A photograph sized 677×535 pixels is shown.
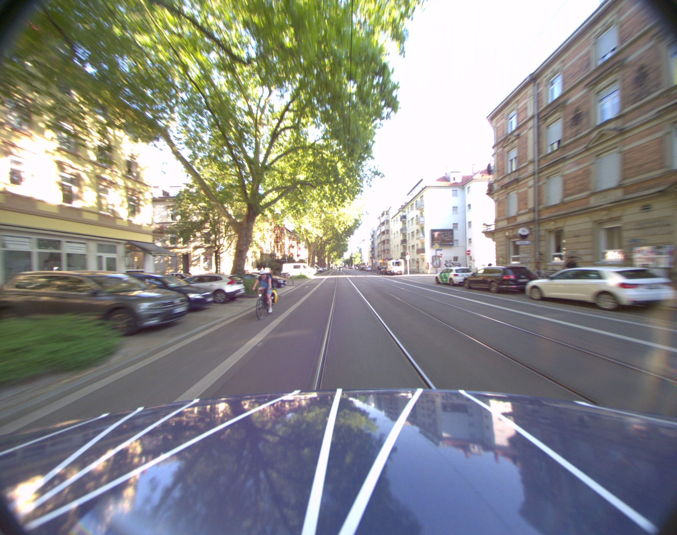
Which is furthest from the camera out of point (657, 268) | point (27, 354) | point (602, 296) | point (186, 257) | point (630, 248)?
point (186, 257)

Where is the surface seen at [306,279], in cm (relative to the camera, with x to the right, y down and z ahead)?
(-456, 135, 3256)

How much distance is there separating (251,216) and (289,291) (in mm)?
6536

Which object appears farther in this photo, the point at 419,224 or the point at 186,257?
the point at 419,224

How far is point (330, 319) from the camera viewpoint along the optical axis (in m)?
7.62

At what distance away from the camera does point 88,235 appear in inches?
642

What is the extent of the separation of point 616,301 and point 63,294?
51.9ft

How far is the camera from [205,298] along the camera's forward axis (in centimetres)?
970

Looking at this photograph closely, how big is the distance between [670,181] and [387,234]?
188 feet

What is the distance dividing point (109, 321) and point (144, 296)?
0.98m

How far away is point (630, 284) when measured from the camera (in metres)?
7.30

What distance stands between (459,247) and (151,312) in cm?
4104

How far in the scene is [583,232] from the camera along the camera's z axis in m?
14.4

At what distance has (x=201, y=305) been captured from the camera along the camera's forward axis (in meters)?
9.45

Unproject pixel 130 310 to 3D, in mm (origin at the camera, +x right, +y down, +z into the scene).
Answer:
(-5225, 997, 5927)

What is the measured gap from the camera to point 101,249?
1733 cm

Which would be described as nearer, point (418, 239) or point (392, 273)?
point (392, 273)

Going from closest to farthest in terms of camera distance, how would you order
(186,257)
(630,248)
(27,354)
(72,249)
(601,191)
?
1. (27,354)
2. (630,248)
3. (601,191)
4. (72,249)
5. (186,257)

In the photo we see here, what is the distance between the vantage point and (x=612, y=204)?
41.6 ft

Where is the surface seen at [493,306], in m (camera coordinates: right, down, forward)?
(6.28, 1.47, 9.73)

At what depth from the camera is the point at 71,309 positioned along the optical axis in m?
5.84

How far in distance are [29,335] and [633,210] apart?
21814 mm

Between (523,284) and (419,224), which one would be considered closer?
(523,284)
